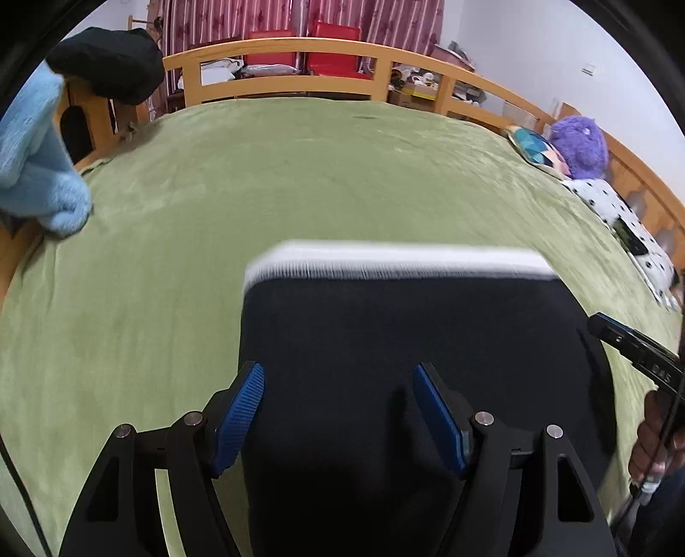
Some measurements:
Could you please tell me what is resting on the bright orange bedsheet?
The sheet is green; dark fabric lies on it.
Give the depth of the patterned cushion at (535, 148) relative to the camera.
Depth: 723 mm.
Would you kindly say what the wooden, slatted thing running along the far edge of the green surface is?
A bed rail.
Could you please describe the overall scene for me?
A dark piece of fabric with a white band along its top edge lies on a bed, with black and blue gripper fingers in front of it. The bed has a wooden frame, with fluffy items and cushions around its edges. Red chairs and patterned curtains are visible in the background.
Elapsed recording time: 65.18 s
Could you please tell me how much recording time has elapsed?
The elapsed recording time is 65.18 seconds.
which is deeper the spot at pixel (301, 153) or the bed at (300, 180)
I'd go with the spot at pixel (301, 153).
